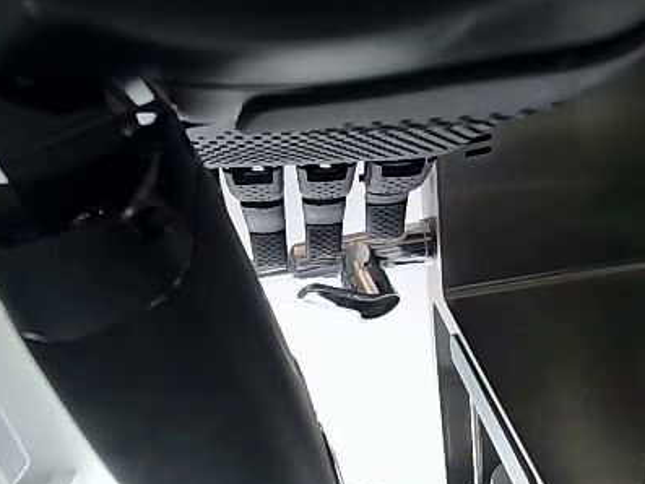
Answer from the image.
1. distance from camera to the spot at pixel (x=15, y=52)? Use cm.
It's roughly 4.9 cm from the lens.
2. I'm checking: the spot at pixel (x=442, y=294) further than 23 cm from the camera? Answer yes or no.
yes
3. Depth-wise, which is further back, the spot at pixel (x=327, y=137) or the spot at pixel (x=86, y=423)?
The spot at pixel (x=327, y=137) is further.
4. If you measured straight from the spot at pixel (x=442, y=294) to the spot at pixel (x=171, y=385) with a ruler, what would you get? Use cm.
Looks like 42.9 cm.
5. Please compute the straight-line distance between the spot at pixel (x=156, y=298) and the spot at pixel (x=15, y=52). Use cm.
About 2.9 cm.
